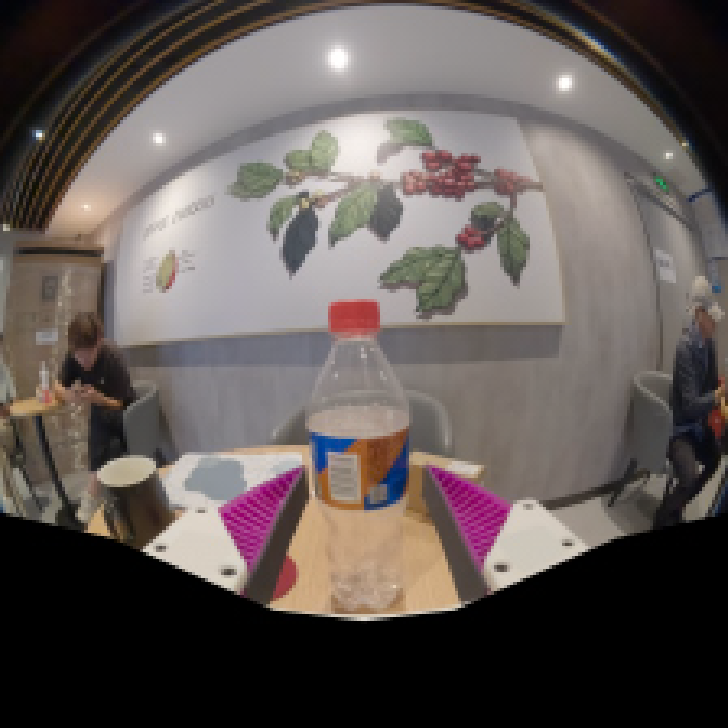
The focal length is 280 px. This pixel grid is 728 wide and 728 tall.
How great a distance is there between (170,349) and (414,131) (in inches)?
76.55

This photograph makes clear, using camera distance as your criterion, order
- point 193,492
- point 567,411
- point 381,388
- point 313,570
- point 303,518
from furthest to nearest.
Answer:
1. point 567,411
2. point 193,492
3. point 303,518
4. point 313,570
5. point 381,388

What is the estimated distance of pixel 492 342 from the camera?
3.923 ft

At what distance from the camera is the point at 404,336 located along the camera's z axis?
1253mm

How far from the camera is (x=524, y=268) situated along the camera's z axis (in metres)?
1.090

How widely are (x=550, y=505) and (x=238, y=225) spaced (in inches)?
93.84

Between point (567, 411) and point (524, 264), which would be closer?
point (524, 264)

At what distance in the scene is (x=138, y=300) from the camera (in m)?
1.521

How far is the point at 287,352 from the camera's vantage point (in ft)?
4.539

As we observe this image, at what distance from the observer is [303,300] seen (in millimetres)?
1280

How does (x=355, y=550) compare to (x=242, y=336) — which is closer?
(x=355, y=550)

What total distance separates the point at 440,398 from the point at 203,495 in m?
1.093

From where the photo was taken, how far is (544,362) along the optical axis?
1.167 metres

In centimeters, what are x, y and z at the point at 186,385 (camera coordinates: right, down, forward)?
(-113.5, 14.2, 156.2)

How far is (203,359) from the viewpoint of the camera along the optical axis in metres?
1.503

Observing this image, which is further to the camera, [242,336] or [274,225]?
[242,336]

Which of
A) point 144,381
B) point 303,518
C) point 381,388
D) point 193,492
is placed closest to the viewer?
point 381,388

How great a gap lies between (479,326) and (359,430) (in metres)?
1.188

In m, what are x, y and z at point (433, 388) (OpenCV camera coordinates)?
(0.315, 0.115, 1.263)

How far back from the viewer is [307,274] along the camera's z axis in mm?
1261

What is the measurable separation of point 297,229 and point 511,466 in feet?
5.252

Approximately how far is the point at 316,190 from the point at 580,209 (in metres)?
1.422

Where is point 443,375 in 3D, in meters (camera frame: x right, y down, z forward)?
(0.357, 0.056, 1.248)
